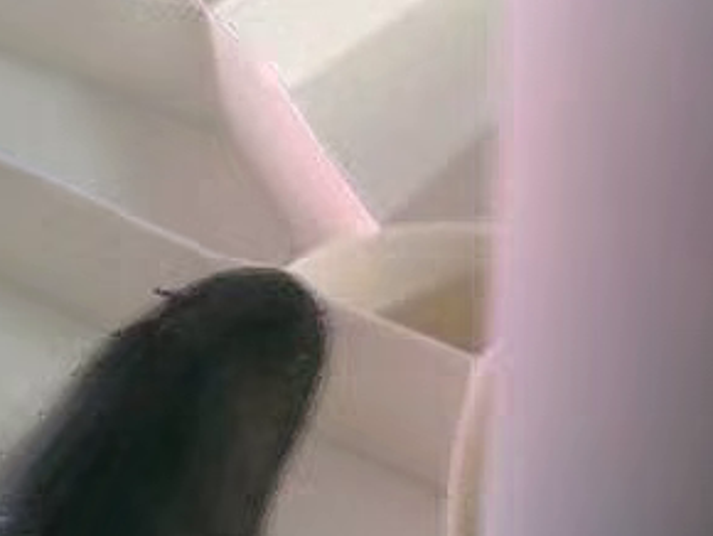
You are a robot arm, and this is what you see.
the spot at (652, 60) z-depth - 49 mm
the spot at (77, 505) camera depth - 67 mm
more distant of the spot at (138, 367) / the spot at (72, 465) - the spot at (138, 367)
